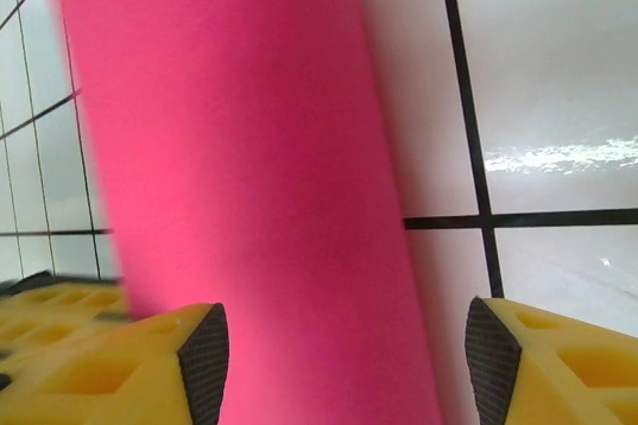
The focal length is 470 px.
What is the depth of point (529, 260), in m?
0.129
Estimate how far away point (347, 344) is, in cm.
12.1
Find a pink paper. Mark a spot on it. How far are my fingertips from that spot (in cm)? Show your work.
Where the fingertips would meet: pixel (347, 325), depth ≈ 9.3 cm
Pink paper: pixel (222, 64), depth ≈ 10.8 cm
Ahead = object depth − fingertip depth = 10.8 − 9.3 = 1.5 cm
Right of the fingertips ≈ -2.8 cm
Down from the fingertips ≈ -5.5 cm
Straight-line distance = √(ahead² + right² + down²) = √(1.5² + (-2.8)² + (-5.5)²) = 6.4 cm
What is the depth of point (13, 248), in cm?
48.6
